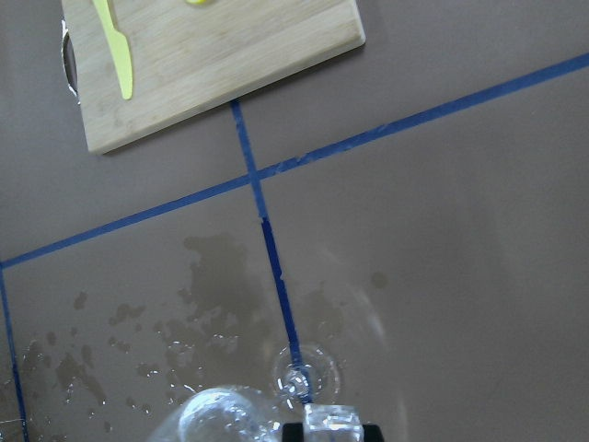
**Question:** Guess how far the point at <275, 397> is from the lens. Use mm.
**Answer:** The camera is 410 mm from the point at <275, 397>.

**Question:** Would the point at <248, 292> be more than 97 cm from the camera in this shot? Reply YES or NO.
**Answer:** NO

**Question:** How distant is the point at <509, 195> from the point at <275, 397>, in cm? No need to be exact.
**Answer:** ~28 cm

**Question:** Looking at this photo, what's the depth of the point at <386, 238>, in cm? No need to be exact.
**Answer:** The camera is 37 cm from the point at <386, 238>.

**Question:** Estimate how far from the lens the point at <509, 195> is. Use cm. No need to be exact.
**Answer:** It's roughly 34 cm from the lens.

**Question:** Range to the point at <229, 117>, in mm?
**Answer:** 437 mm.

